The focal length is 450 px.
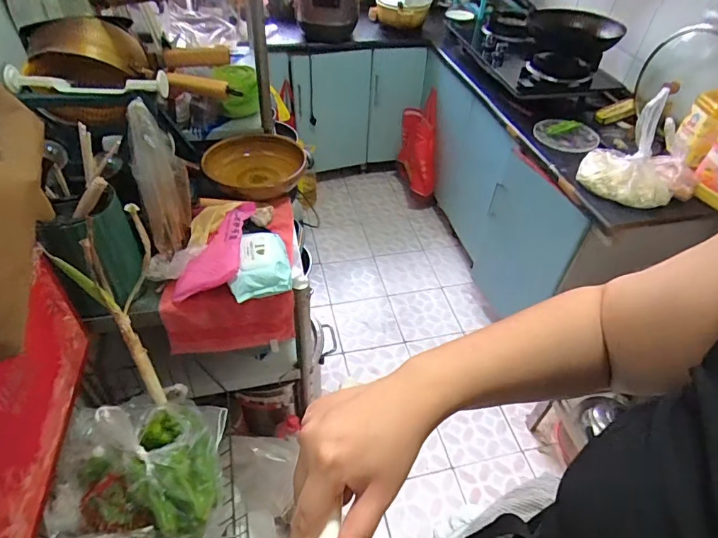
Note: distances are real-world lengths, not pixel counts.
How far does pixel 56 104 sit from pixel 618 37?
1.670m

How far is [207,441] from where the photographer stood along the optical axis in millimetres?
821

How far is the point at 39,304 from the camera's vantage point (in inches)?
26.60

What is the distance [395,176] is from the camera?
97.81 inches

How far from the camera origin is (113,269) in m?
0.788

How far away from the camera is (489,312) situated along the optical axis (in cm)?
192.4

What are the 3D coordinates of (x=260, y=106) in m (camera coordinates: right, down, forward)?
(-0.258, -0.426, 1.177)

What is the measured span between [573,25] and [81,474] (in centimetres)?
190.5

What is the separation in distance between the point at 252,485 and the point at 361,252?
4.254 ft

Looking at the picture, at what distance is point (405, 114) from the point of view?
220.7 centimetres

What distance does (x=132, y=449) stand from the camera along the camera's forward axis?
0.678m

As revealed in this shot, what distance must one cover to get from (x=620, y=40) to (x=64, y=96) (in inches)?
65.06

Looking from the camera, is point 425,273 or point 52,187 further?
point 425,273

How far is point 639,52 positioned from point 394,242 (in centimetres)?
118.8

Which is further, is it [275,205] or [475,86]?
[475,86]

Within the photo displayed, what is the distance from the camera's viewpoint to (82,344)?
31.01 inches

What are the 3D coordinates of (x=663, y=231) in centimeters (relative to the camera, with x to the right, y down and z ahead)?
(81.2, -10.0, 118.8)

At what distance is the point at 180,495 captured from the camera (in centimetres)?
69.5

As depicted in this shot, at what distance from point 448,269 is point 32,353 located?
1.651m

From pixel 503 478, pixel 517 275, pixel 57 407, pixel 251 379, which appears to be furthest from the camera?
pixel 517 275

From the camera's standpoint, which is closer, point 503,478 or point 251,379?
point 251,379

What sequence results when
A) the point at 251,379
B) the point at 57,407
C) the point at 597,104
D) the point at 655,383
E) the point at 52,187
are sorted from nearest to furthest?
the point at 655,383 → the point at 57,407 → the point at 52,187 → the point at 251,379 → the point at 597,104

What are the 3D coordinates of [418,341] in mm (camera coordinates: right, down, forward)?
(236, 287, 1769)
